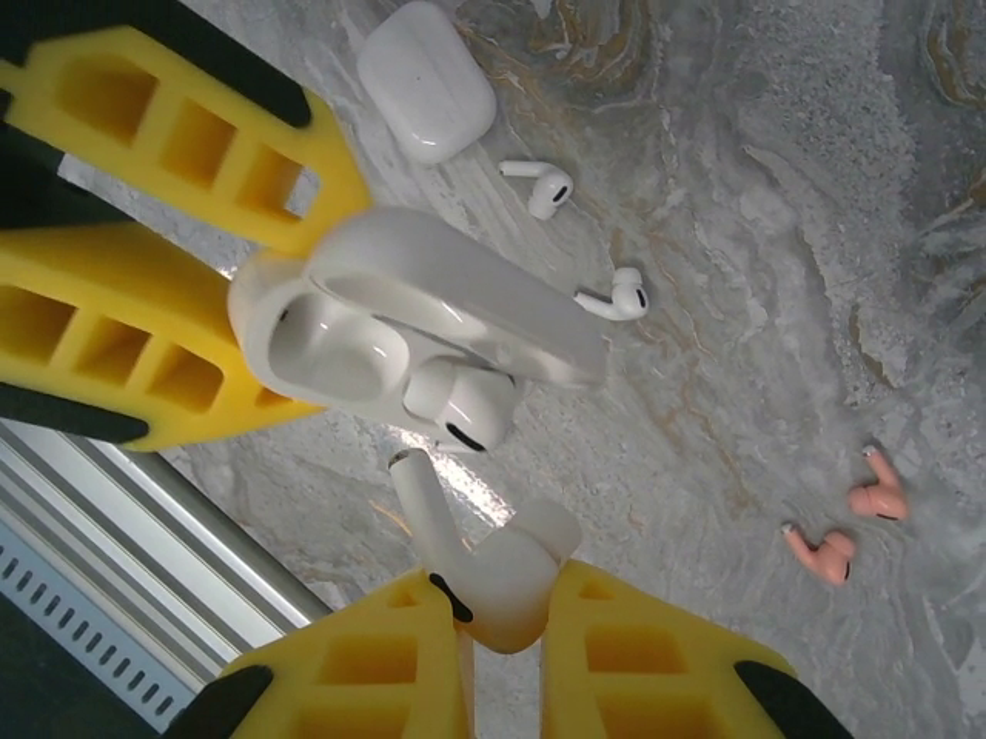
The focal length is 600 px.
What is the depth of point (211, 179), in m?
0.093
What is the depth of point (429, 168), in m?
0.268
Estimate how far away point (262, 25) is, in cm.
26.8
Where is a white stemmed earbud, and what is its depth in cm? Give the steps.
Location: (470, 401)
Endpoints: (405, 389), (512, 418)
Size in pixels = sqrt((512 - 405)^2 + (418 - 389)^2) = 111 px
Actual size ≈ 2.1 cm
Distance from the camera = focal length * actual size / size in pixels = 600 * 2.1 / 111 = 11.4 cm
